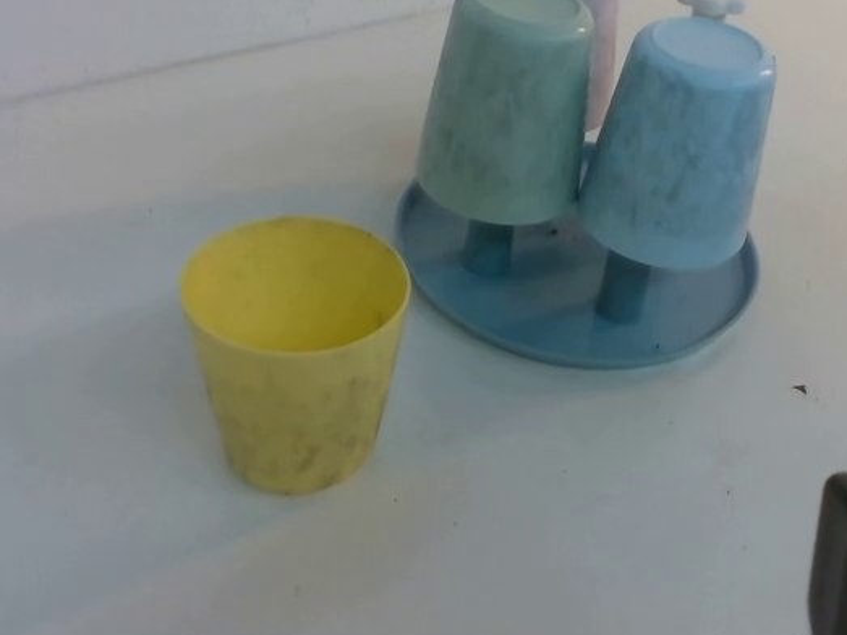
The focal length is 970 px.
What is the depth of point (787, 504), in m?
0.40
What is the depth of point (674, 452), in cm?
41.2
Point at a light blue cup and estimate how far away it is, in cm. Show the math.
Location: (668, 190)
Opposite edges: (653, 266), (701, 18)
Size in the image = sqrt((701 - 653)**2 + (266 - 18)**2) = 253 px
True size ~ 10.4 cm
Depth = focal length * true size / size in the image = 970 * 10.4 / 253 = 39.9 cm
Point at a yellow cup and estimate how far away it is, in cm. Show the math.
Location: (293, 298)
Opposite edges: (275, 219), (348, 475)
Size in the image = sqrt((348 - 275)**2 + (475 - 219)**2) = 266 px
True size ~ 10.1 cm
Depth = focal length * true size / size in the image = 970 * 10.1 / 266 = 36.8 cm
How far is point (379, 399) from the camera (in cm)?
36.3
